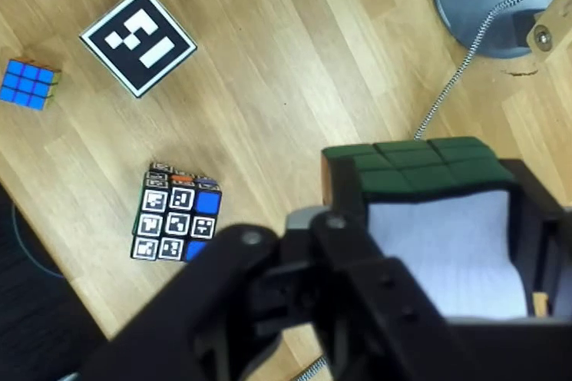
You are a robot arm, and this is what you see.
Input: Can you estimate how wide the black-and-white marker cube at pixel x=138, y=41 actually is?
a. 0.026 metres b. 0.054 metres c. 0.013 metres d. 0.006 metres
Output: b. 0.054 metres
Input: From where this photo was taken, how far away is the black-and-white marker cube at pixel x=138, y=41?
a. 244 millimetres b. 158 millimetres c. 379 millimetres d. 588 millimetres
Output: c. 379 millimetres
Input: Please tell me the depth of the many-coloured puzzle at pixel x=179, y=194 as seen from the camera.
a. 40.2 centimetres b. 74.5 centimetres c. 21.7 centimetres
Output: a. 40.2 centimetres
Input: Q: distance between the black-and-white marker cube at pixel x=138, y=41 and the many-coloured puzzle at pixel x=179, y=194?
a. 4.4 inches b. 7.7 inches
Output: a. 4.4 inches
